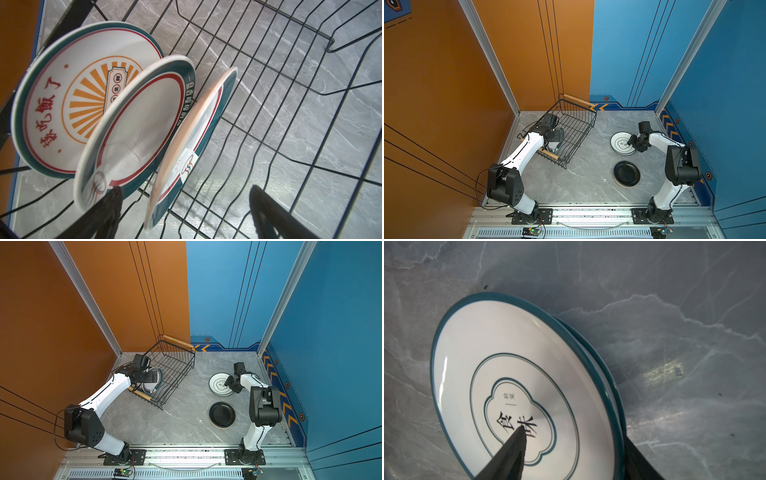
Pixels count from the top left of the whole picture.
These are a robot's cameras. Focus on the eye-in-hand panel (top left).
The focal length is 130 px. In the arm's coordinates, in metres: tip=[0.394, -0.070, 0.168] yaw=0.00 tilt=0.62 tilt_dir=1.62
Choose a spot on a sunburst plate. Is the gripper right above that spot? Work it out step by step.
Sunburst plate: pixel (62, 99)
Spot straight below the gripper: (187, 163)
Offset right in the image ≈ -0.110 m
Offset up in the image ≈ 0.069 m
Image right, in the arm's axes = (cos(yaw), sin(yaw)) = (cos(0.00), sin(0.00)) = (1.000, 0.000)
Image up, in the arm's axes = (-sin(yaw), cos(yaw)) = (0.000, 1.000)
Move = offset right × image right + offset up × image up = -0.110 × (1.000, 0.000) + 0.069 × (0.000, 1.000) = (-0.110, 0.069) m
Goal = tip + move = (0.394, -0.070) + (-0.110, 0.069) = (0.284, -0.001) m
Distance to move = √((-0.110)² + 0.069²) = 0.130 m
Lined up (within 0.02 m)? 0.130 ≥ 0.02, so no
